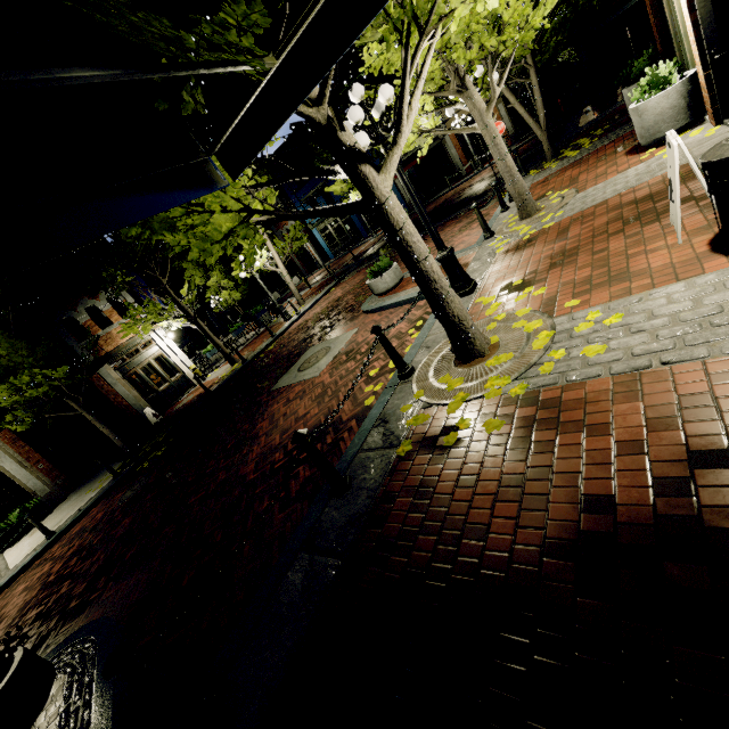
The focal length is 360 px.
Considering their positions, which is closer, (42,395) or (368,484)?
(368,484)

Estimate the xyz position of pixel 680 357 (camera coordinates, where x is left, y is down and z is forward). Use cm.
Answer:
(-241, -6, 277)

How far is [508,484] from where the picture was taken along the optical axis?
2768 millimetres

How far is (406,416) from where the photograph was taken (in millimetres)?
4367

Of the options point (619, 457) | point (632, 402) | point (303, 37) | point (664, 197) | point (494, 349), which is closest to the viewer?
point (303, 37)

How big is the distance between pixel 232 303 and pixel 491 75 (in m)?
30.6

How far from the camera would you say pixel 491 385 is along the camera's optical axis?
3.84 metres

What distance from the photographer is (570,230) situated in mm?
6230

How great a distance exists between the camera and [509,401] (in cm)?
354

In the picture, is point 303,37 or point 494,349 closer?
point 303,37

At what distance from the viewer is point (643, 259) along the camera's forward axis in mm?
4215

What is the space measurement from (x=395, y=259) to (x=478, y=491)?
13.6m

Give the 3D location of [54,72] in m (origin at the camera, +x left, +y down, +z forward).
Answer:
(1.17, -1.10, 1.38)

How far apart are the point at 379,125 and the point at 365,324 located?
4.77 meters

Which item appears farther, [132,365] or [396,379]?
[132,365]

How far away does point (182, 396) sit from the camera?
17547 millimetres

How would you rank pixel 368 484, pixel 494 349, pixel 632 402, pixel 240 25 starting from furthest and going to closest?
pixel 494 349
pixel 368 484
pixel 632 402
pixel 240 25

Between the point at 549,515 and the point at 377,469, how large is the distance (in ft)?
5.92

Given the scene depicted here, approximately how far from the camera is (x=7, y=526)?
38.9 ft

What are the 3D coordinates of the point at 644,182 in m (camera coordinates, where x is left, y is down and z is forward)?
(-4.67, -3.03, 6.08)

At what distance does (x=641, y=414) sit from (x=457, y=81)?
7.65 meters

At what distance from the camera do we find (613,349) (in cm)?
326

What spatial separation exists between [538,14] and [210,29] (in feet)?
22.7
